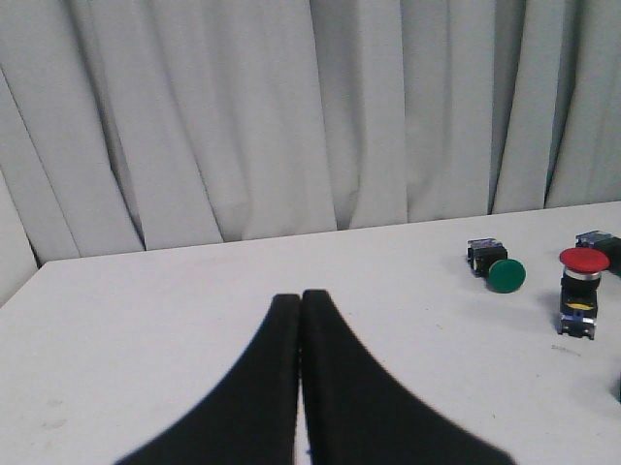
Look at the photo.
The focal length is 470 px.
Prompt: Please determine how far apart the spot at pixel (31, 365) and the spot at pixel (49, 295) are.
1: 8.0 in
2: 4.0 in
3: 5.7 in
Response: 3

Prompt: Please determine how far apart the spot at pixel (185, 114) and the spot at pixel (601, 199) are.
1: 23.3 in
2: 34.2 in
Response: 1

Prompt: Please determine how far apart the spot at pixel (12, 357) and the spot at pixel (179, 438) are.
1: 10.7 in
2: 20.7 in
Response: 2

